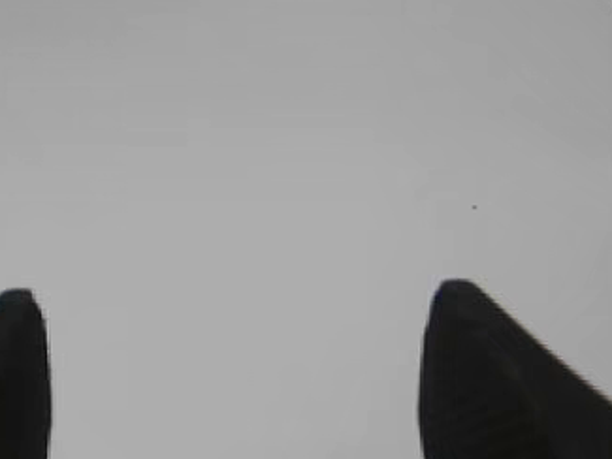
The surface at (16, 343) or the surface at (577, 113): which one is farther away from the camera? surface at (577, 113)
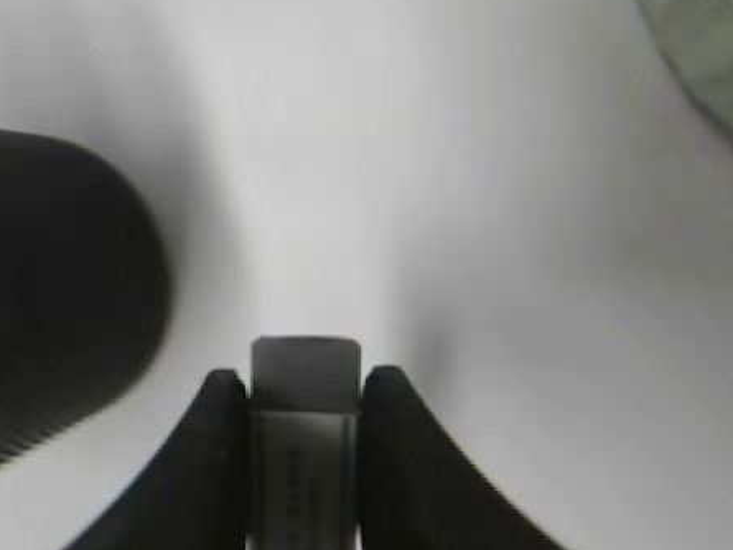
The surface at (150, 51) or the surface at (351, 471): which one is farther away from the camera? surface at (150, 51)
